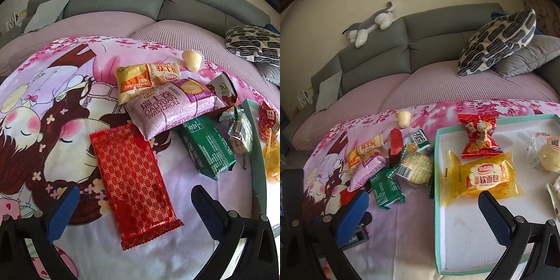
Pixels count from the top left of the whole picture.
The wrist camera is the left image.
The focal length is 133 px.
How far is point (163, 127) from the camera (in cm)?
12.0
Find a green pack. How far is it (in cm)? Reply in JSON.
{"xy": [206, 144], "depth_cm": 12.2}
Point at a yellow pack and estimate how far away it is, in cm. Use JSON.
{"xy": [135, 82], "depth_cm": 14.5}
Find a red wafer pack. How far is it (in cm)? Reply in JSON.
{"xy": [133, 179], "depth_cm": 12.4}
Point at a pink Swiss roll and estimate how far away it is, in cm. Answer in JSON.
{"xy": [169, 108], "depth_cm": 11.5}
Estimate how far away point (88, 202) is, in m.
0.117
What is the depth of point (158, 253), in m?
0.100
